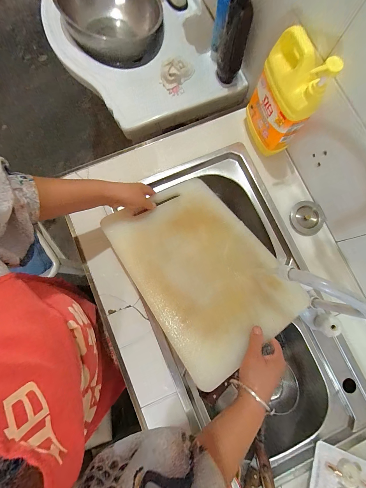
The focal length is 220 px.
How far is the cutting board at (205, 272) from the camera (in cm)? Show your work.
Endpoints: (112, 213), (220, 385)
Actual size ≈ 42.1 cm
Size in the image = √((220 - 112)² + (385 - 213)²) = 203 px
Depth = focal length × actual size / size in the image = 220 × 42.1 / 203 = 45.6 cm
